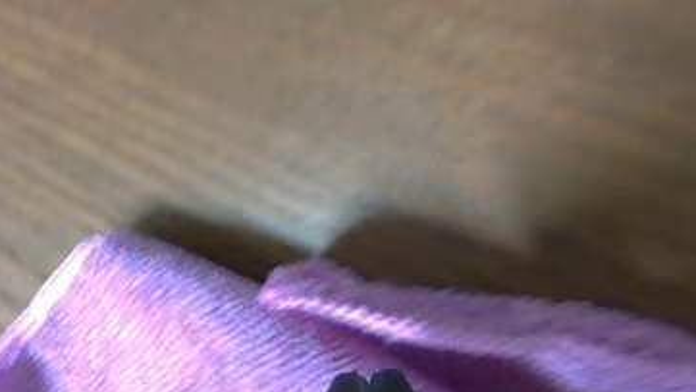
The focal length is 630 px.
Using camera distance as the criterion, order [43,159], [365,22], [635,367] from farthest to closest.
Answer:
[43,159] → [365,22] → [635,367]

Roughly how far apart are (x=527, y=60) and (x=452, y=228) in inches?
1.48

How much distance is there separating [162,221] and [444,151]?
0.073 meters

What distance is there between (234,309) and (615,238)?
8.1 centimetres

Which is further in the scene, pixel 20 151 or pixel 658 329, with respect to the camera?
pixel 20 151

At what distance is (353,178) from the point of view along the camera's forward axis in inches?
5.49

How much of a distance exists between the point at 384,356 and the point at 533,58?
0.068 m

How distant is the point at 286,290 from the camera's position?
0.438 ft

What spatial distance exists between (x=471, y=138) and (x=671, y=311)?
51 mm

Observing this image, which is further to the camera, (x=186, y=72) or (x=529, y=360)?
(x=186, y=72)

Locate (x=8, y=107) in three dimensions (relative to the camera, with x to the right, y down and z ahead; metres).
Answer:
(-0.093, -0.024, 0.173)

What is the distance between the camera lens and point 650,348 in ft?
0.380

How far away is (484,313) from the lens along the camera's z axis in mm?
127

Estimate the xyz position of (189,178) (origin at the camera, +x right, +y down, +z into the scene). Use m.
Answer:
(-0.038, -0.004, 0.154)

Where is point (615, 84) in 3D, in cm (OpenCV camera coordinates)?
(5.2, -2.2, 11.9)

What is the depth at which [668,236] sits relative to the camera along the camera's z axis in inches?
4.65

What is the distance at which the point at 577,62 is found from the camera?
12.2 cm

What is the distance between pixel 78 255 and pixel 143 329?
0.97 inches

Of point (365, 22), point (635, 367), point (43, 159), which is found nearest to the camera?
point (635, 367)

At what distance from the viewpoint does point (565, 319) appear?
0.403ft

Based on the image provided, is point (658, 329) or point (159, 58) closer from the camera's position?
point (658, 329)

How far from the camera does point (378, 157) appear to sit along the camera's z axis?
137mm

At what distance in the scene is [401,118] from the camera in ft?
0.442
